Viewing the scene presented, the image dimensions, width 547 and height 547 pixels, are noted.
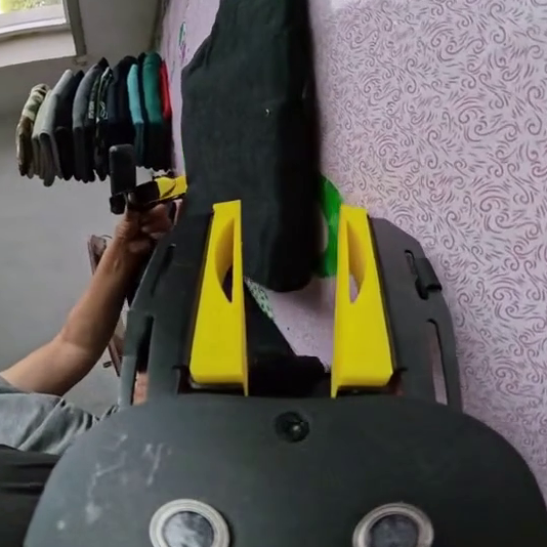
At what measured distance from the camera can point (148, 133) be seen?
955mm

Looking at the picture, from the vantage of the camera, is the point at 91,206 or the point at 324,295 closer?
the point at 324,295

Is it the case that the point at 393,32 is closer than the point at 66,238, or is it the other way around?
the point at 393,32

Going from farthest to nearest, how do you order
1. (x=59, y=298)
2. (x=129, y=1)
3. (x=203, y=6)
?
(x=59, y=298)
(x=129, y=1)
(x=203, y=6)

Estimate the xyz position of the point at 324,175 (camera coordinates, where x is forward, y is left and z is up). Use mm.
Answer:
(247, -46, 87)

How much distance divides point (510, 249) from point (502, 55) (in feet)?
0.334

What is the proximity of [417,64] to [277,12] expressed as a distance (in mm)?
147

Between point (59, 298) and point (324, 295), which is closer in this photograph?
point (324, 295)

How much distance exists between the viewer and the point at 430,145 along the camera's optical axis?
0.477 ft

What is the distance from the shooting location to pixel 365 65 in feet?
0.547

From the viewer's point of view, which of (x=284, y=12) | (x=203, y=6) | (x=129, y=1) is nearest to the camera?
(x=284, y=12)

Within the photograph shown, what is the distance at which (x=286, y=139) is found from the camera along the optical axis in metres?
0.228

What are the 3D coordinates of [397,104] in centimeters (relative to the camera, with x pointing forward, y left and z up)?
(15.6, -8.3, 10.8)

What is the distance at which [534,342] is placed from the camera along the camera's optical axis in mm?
117

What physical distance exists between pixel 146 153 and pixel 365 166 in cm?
111.6

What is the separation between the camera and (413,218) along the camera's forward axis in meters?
0.175

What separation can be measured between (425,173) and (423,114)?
0.124 feet

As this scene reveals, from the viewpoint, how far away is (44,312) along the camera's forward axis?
2.023 m

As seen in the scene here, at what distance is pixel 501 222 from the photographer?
0.398 feet

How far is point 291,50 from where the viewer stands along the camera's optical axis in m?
0.196

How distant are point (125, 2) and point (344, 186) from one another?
1.801m

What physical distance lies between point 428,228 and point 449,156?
0.048m

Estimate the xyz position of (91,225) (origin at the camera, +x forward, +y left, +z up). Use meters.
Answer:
(2.133, 1.518, 0.320)
